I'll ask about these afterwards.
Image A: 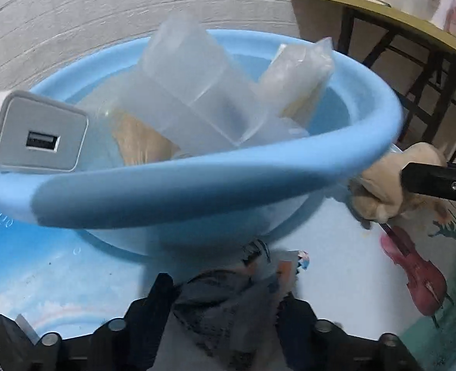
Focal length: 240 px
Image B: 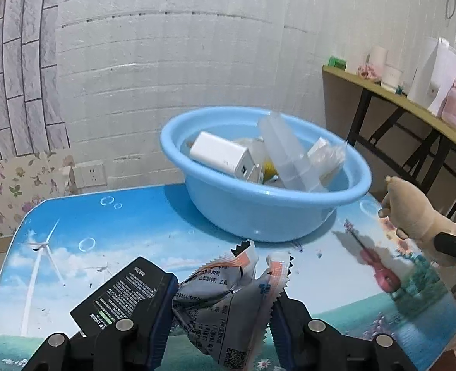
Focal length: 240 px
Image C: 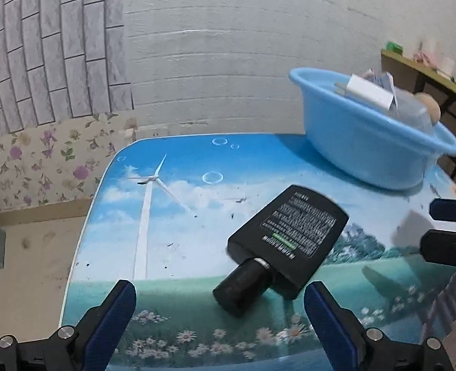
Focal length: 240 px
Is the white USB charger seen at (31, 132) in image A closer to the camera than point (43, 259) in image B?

Yes.

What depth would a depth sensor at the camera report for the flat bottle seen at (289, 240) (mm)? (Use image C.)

148 mm.

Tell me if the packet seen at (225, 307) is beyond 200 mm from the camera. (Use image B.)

No.

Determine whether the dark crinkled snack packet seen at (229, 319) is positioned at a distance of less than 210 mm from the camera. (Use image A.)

Yes.

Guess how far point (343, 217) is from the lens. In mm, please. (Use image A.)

156 mm.

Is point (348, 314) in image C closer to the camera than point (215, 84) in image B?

Yes.

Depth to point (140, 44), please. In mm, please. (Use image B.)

561 mm.

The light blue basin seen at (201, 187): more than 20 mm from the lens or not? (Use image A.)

Yes.

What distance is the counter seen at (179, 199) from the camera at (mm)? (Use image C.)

211 mm.

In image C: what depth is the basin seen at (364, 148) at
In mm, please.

214 mm.

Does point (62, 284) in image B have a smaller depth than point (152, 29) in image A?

Yes.

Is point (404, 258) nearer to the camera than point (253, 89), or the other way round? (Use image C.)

Point (404, 258).

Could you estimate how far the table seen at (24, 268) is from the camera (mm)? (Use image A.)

122 mm.

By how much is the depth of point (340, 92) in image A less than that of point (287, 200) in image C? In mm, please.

38 mm.

